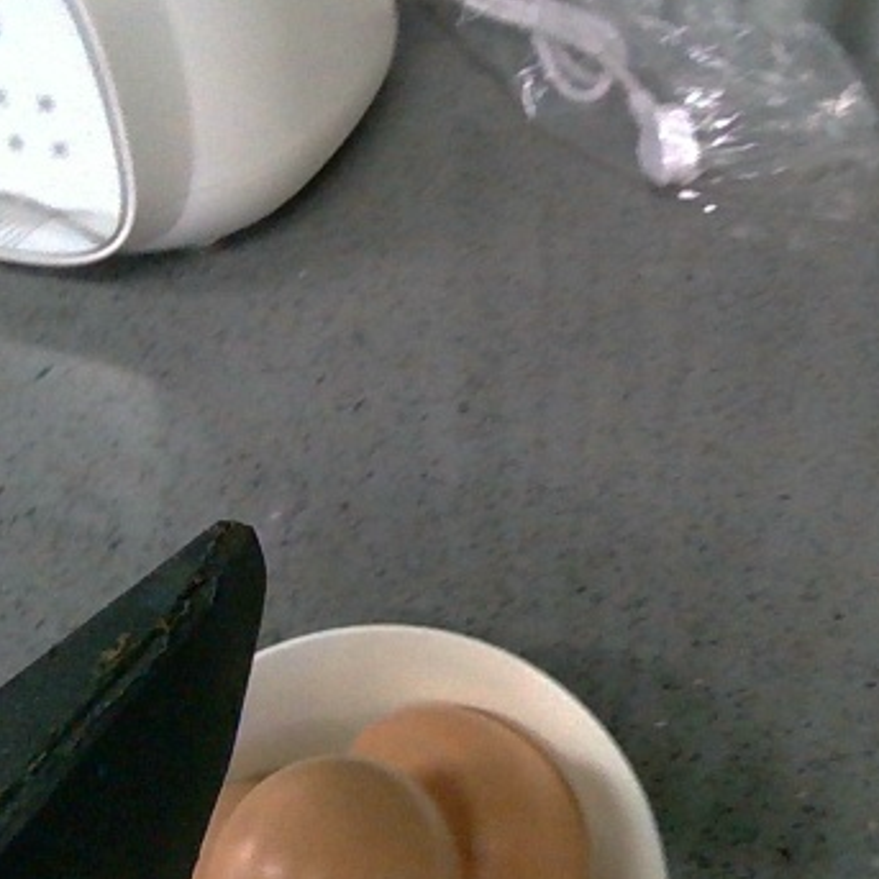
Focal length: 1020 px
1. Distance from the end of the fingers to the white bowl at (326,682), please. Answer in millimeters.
Roughly 153 millimeters.
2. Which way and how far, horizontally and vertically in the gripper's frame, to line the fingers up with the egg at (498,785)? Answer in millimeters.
Left by 23 millimeters, down by 119 millimeters.
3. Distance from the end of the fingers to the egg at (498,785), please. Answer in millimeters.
Roughly 134 millimeters.
